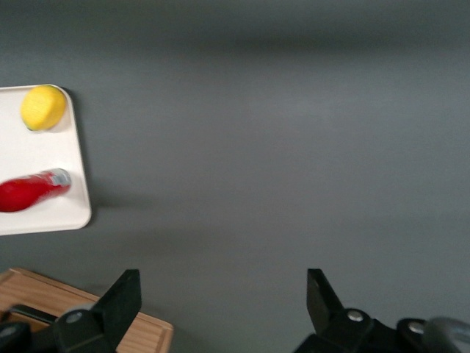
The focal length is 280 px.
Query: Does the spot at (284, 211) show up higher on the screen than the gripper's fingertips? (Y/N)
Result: Y.
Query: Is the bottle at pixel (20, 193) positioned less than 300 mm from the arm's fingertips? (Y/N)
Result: N.
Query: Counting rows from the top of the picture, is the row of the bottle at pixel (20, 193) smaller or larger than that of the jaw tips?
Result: Smaller.
